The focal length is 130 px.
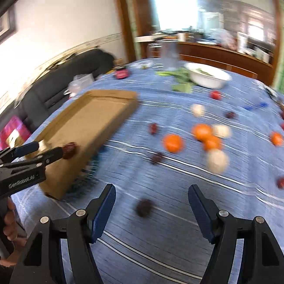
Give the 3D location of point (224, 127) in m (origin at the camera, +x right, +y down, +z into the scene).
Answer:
(0.159, -0.032, 0.224)

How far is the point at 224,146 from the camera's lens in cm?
22.0

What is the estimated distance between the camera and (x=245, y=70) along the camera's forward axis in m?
0.606

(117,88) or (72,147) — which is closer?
(72,147)

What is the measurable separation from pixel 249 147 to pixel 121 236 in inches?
11.06

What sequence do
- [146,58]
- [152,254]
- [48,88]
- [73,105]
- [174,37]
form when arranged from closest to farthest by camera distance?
[152,254] → [73,105] → [174,37] → [48,88] → [146,58]

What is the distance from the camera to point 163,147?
24.2 centimetres

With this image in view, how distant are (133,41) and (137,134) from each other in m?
1.563

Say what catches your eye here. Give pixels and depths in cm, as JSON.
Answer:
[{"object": "tray", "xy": [101, 113], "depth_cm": 35.4}, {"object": "small dark fruit", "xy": [144, 207], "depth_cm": 17.3}, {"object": "dark red fruit", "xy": [70, 150], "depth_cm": 24.9}]

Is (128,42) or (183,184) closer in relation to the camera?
(183,184)

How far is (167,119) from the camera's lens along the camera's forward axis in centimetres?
29.3

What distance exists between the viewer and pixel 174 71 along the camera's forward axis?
18.36 inches

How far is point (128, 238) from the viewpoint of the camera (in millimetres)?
146

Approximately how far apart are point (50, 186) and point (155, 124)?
25.6 centimetres

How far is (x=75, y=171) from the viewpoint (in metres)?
0.217

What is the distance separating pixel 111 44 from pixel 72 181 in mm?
1740

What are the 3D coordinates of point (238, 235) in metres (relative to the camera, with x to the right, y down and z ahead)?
(0.058, 0.056, 0.050)

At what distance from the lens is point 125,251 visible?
13.2 cm
